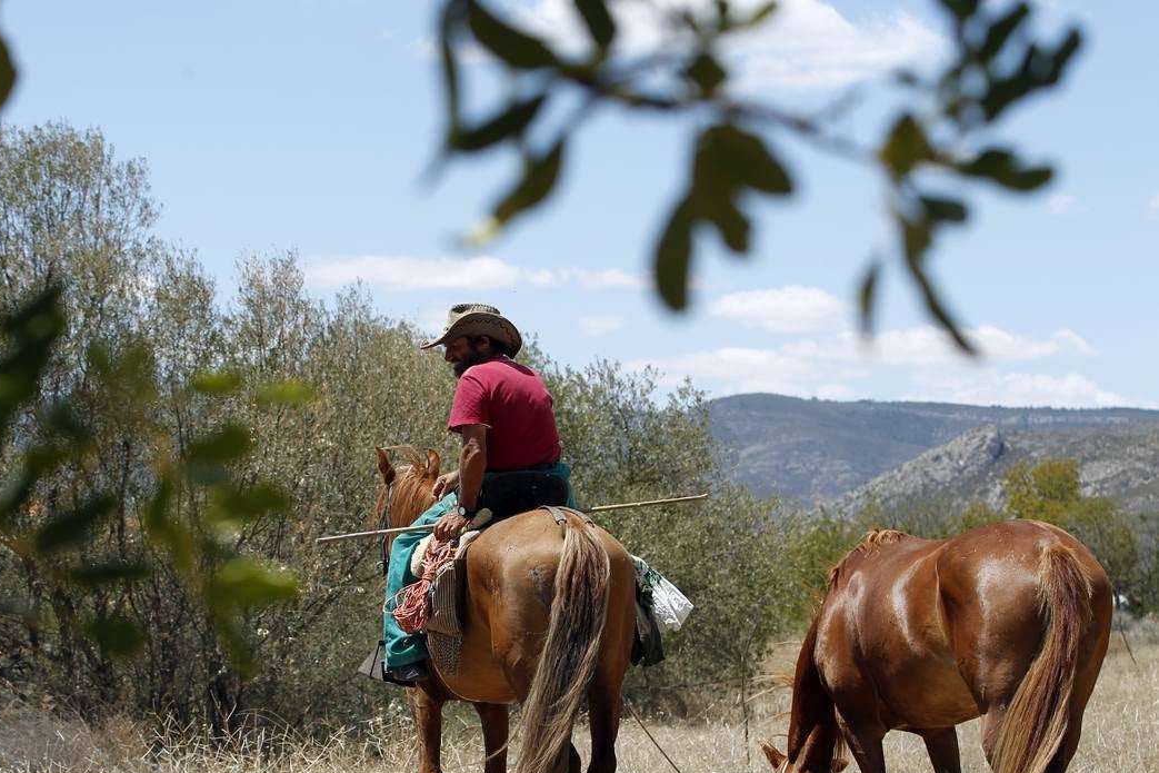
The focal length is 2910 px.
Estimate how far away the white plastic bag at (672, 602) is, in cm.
1232.0
